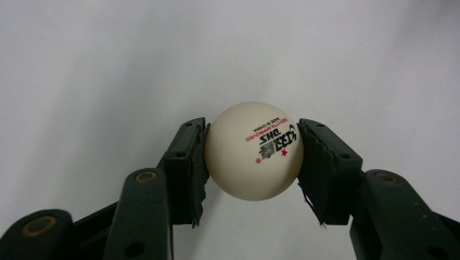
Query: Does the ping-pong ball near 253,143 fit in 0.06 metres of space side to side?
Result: Yep
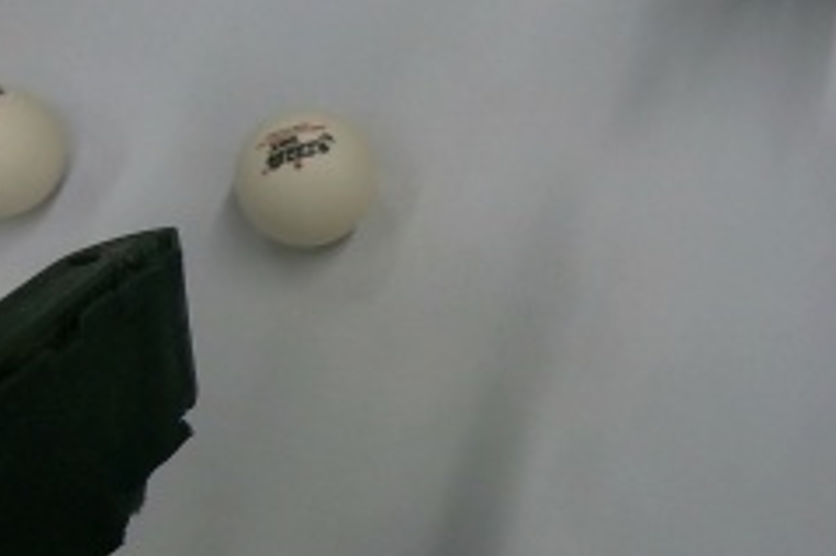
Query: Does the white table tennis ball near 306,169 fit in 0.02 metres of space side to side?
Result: Nope
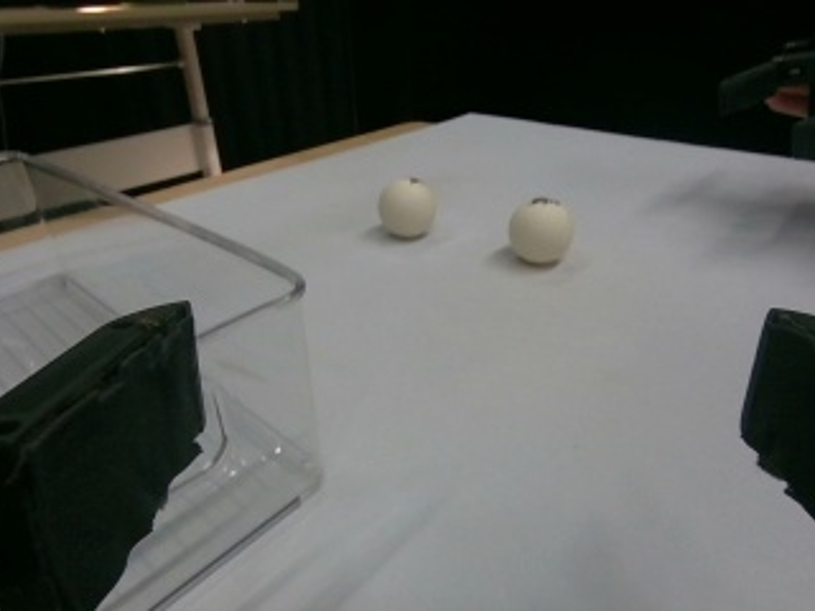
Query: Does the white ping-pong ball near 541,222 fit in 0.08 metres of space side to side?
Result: Yep
